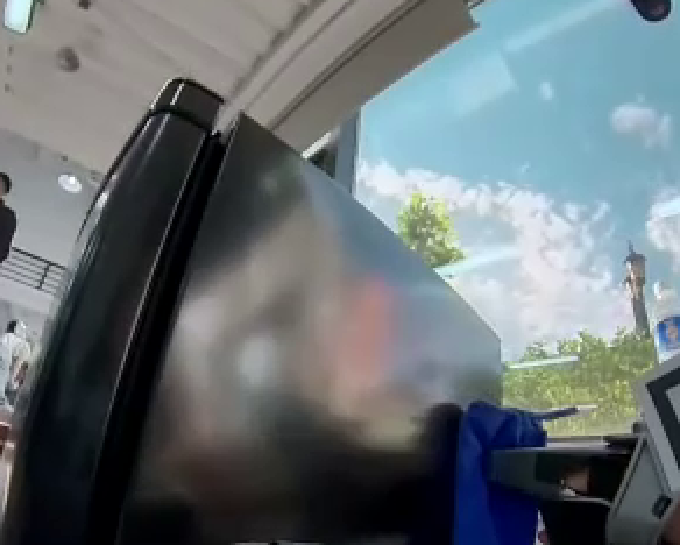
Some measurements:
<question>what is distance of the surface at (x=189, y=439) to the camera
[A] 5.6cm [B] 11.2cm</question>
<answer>B</answer>
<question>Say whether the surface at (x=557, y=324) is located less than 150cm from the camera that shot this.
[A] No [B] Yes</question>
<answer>B</answer>
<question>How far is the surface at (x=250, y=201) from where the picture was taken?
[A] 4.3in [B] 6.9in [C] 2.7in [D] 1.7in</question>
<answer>B</answer>
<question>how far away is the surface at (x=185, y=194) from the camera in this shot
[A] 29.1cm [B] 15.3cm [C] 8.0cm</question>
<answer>B</answer>
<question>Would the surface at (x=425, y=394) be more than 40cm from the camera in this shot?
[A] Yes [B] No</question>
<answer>B</answer>
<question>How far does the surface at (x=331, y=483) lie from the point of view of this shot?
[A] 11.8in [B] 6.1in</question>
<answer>B</answer>
